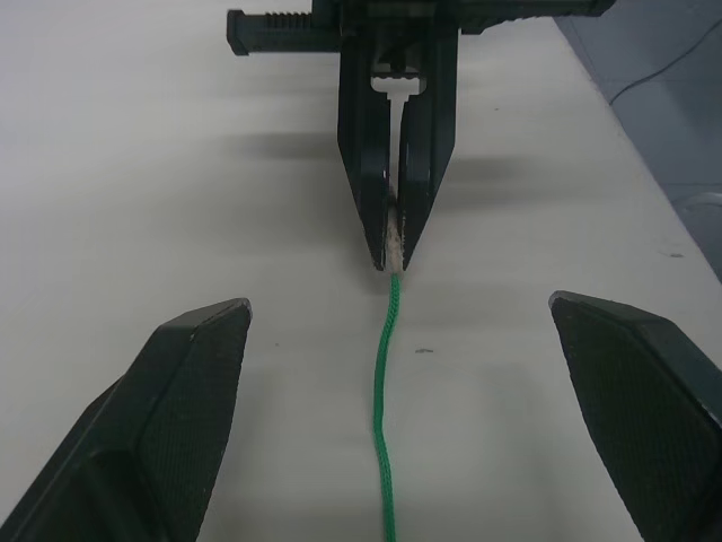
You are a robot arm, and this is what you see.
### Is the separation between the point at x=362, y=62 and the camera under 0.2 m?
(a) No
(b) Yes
b

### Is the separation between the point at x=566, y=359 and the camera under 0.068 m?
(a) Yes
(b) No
b

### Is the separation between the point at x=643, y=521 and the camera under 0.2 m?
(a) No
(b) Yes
b

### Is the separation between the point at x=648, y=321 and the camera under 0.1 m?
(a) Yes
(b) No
a

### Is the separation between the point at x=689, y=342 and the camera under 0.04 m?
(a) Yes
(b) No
b

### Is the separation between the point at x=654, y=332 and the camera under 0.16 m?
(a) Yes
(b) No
a

